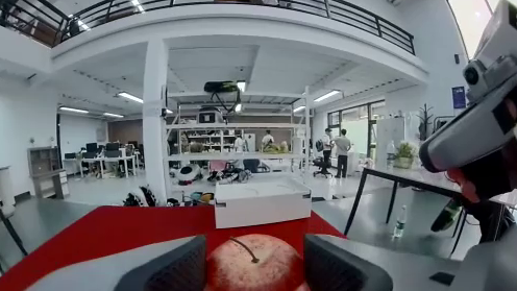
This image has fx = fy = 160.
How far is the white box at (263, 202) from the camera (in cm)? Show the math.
Physical size ≈ 24.0 cm
Edge pixels: (214, 207), (311, 198)
Size in the image = √((311 − 214)² + (207 − 198)²) = 97 px
Distance from the camera = focal length × physical size / size in the image = 160 × 24.0 / 97 = 39.6 cm
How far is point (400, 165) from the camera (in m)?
1.034
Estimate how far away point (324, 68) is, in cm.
314.8
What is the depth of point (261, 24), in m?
1.755
